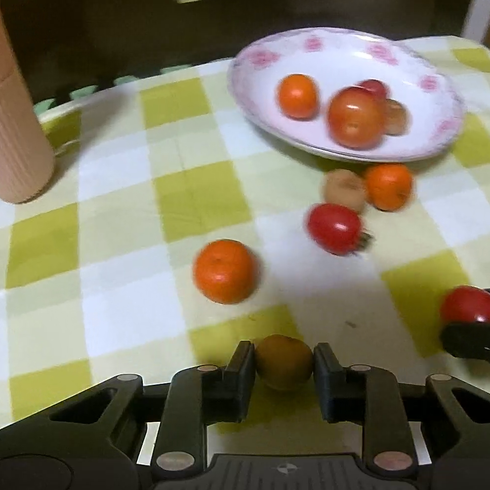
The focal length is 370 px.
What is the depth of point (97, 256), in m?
0.206
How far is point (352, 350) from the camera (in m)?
0.190
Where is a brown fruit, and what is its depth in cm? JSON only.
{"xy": [283, 359], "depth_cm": 14.4}
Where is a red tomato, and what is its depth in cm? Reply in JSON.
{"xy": [467, 304], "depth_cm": 16.9}
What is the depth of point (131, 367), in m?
0.175
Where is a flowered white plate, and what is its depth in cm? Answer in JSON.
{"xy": [338, 59], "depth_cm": 30.7}
